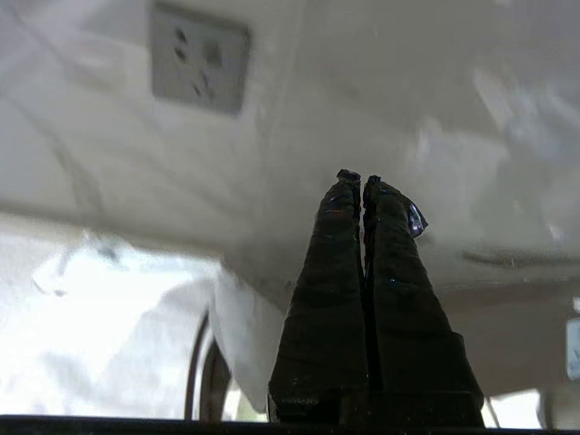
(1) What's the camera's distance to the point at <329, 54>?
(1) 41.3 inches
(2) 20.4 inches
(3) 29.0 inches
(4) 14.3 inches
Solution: 4
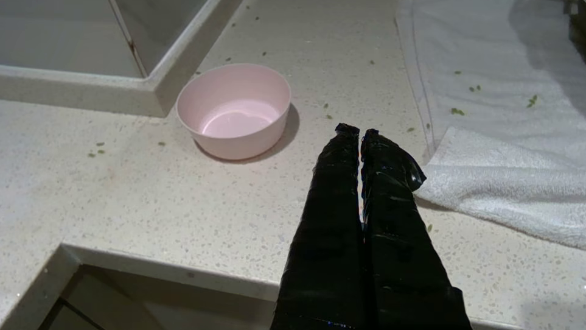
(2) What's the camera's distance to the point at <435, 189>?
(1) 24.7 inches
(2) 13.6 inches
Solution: 2
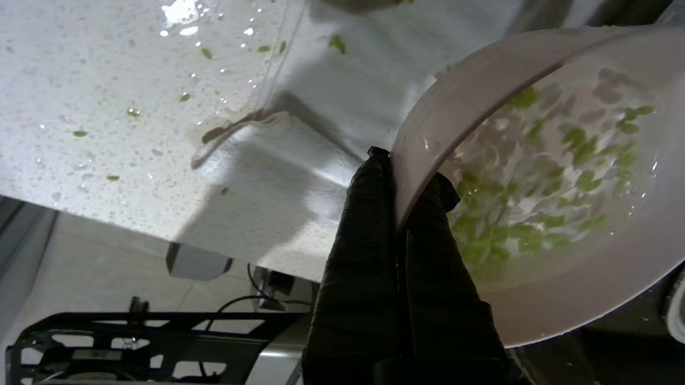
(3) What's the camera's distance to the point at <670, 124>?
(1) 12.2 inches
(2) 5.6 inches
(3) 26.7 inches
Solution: 2
